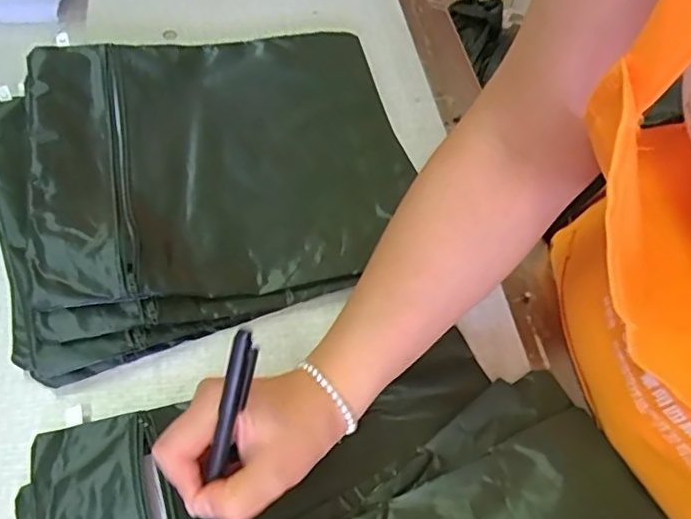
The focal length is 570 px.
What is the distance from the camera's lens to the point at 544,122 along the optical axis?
0.31m

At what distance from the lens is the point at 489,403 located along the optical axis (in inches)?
14.50

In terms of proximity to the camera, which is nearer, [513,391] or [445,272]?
[445,272]

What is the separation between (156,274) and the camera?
15.27 inches

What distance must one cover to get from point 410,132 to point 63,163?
28.9cm

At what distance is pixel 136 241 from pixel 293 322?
12.4 cm

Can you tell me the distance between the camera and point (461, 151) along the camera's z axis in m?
0.34

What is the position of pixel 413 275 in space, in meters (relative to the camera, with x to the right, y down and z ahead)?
(0.038, 0.010, 0.333)

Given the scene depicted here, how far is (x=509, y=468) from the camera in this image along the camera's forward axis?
0.34 m

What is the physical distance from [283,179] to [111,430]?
231 mm

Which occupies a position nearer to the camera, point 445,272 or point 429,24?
point 445,272

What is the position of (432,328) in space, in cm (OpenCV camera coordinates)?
(5.1, 4.2, 34.7)

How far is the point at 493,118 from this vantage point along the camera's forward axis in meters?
0.33

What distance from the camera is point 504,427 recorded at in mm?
363

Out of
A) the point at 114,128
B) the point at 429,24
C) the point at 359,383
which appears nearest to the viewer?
the point at 359,383

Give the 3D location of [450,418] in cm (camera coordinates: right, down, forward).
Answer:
(6.7, 10.3, 37.5)

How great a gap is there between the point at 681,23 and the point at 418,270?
0.17 metres

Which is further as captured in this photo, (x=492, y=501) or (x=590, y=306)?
(x=590, y=306)

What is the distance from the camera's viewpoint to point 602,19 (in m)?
0.27

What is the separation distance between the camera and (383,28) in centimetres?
61.3

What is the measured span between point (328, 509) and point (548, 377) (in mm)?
168

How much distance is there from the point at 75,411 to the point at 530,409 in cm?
28.9

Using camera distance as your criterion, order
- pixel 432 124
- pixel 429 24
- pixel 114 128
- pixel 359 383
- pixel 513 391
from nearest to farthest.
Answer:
1. pixel 359 383
2. pixel 513 391
3. pixel 114 128
4. pixel 432 124
5. pixel 429 24
